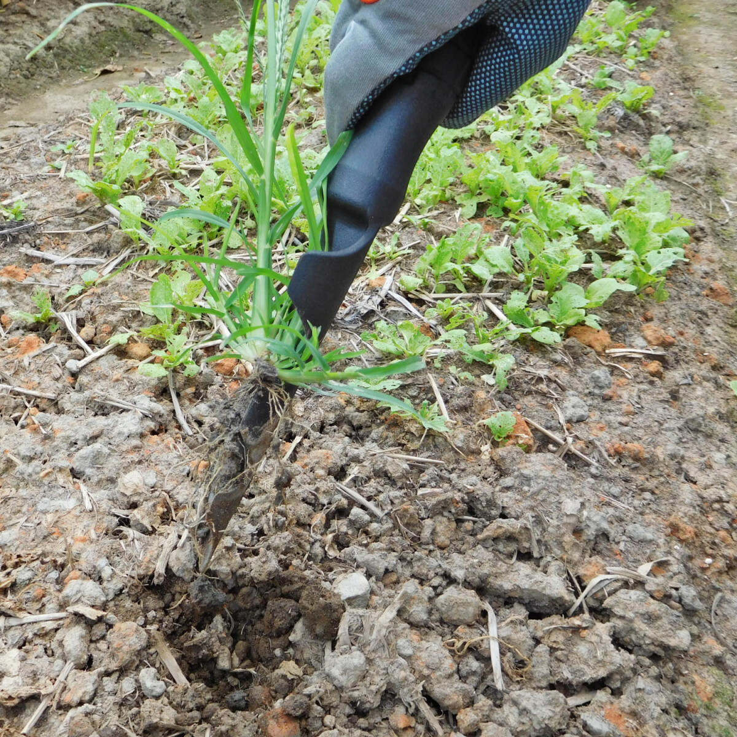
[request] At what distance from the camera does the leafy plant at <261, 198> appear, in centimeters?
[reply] 66.3 cm
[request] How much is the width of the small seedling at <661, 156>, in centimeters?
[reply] 4.5 cm
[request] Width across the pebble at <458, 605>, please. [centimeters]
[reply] 2.6 cm
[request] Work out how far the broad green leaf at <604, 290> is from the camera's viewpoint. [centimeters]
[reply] 97.9 cm
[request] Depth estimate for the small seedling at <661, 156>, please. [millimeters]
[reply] 1243 mm
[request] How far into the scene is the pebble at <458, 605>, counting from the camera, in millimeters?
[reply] 724 mm
